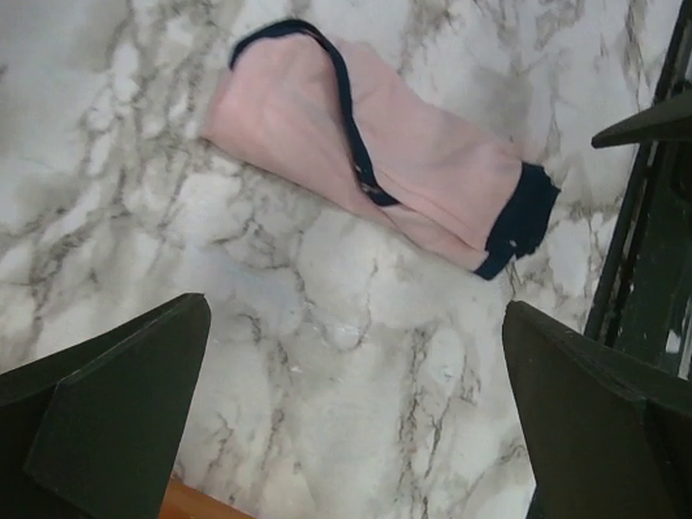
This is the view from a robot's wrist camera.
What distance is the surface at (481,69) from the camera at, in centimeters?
Maybe 35.5 centimeters.
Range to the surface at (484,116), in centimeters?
It's roughly 34.9 centimeters from the lens.
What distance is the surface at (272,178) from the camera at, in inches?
11.6 inches.
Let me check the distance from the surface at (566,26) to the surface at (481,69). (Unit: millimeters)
I get 98 millimeters.
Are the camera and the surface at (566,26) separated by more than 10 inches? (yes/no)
yes
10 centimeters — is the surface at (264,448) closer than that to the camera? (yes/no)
no
